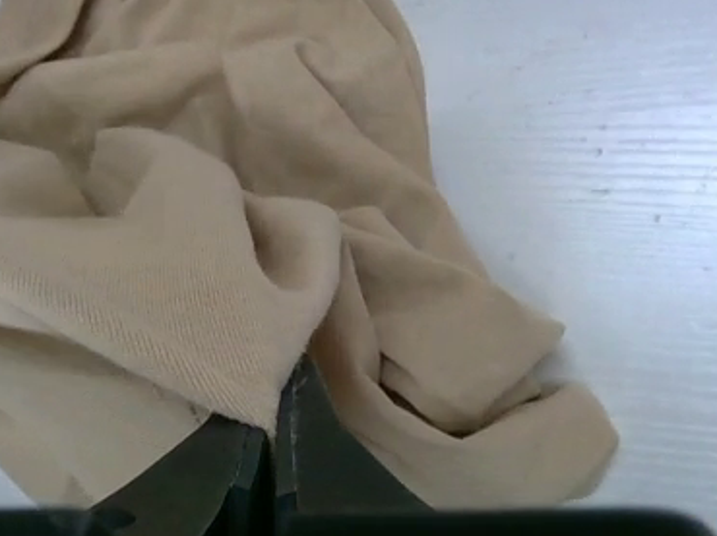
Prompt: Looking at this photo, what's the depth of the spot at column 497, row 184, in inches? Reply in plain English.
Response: In this image, the depth of the spot at column 497, row 184 is roughly 10.9 in.

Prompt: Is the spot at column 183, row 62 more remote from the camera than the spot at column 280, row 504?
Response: Yes

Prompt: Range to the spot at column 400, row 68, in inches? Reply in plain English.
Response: The camera depth at the spot at column 400, row 68 is 11.2 in.

